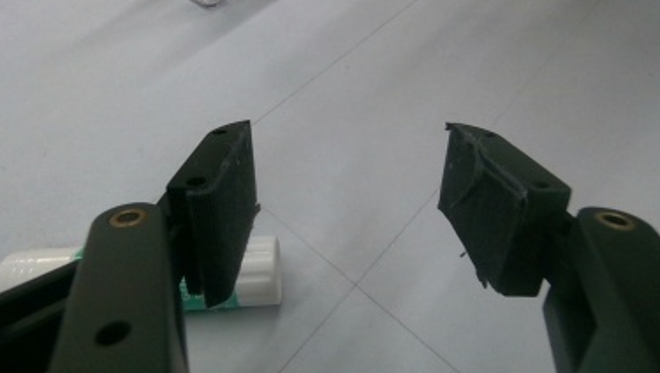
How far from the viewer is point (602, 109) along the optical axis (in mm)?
202

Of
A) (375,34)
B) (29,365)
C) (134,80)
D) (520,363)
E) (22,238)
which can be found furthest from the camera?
(375,34)

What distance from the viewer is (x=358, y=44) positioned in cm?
23.0

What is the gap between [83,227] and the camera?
163mm

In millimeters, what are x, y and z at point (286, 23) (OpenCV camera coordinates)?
(-28, -103, 241)

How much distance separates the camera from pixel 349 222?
0.166 meters

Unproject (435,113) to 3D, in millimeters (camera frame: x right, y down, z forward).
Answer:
(55, -38, 200)

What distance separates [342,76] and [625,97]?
6.02 inches

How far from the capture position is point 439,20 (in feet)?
0.797

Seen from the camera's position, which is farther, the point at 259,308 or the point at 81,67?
the point at 81,67

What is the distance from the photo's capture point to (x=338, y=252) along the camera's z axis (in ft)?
0.519

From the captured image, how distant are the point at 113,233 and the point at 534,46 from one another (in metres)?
0.245

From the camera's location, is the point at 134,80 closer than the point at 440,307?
No

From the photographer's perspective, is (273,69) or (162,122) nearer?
(162,122)

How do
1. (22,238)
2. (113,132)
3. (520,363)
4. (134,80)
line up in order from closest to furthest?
(520,363)
(22,238)
(113,132)
(134,80)

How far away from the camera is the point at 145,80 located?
0.214 metres

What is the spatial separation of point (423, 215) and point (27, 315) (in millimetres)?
139

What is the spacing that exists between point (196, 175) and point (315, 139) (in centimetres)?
11.3

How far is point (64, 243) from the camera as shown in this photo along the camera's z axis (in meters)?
0.159

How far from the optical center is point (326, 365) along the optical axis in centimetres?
13.5

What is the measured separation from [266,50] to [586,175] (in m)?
0.182

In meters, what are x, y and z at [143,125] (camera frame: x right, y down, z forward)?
(-0.096, -0.031, 0.195)
